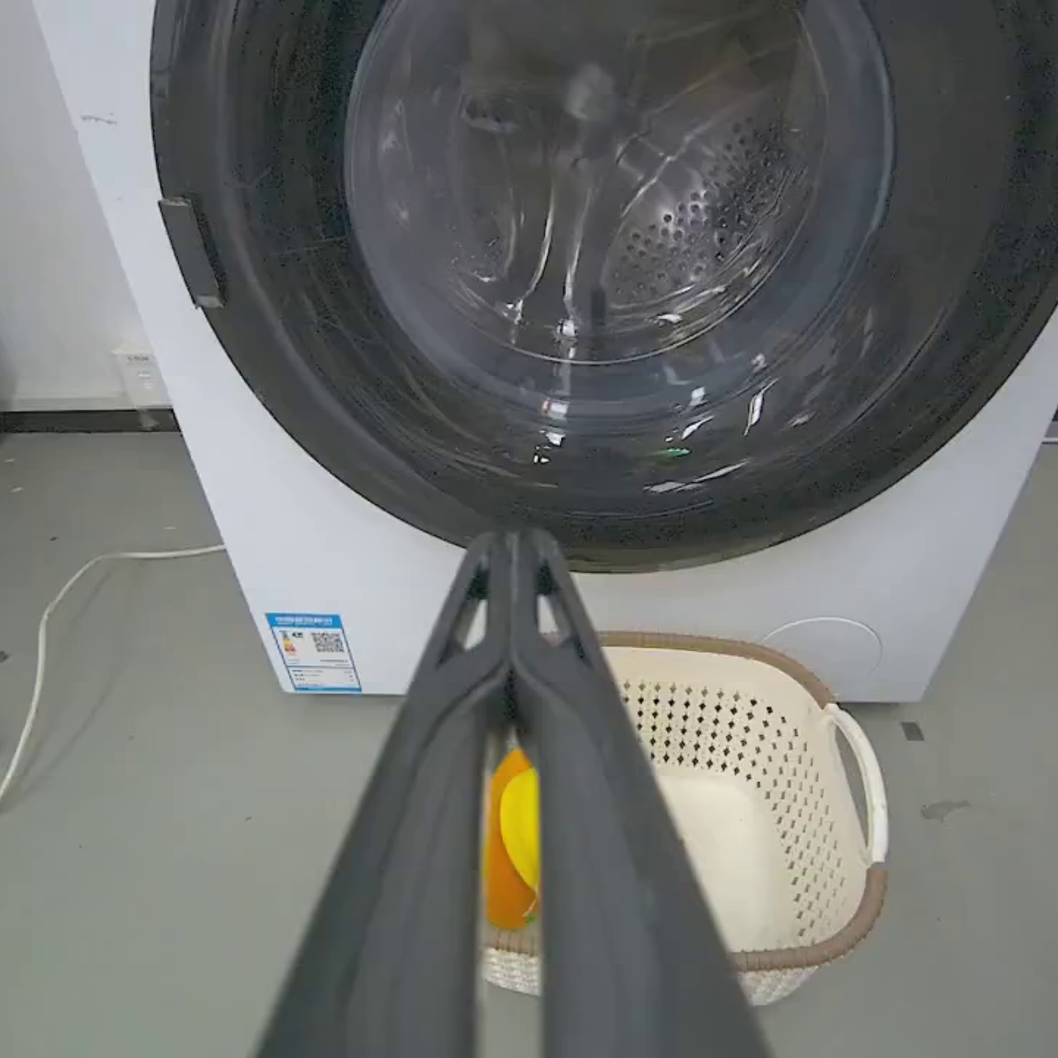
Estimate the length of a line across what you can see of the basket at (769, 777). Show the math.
Real size ≈ 23.4 cm
Endpoints: (712, 638), (843, 954)
Size in the image = √((843 − 712)² + (954 − 638)²) = 342 px
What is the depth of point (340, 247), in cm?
43.8
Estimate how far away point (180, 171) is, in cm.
38.4
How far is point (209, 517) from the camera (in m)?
1.009
